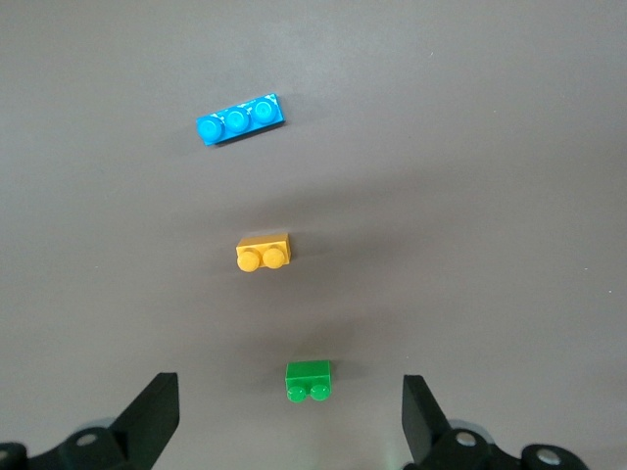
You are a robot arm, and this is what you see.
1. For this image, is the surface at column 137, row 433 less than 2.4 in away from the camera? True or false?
False.
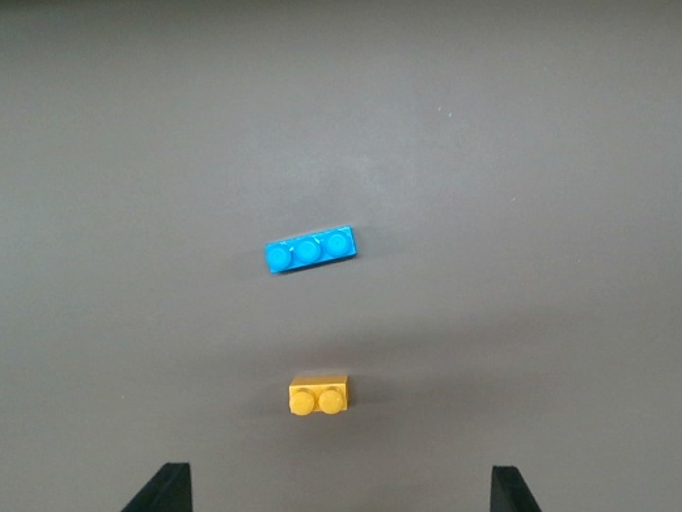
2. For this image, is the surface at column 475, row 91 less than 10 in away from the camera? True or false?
False.
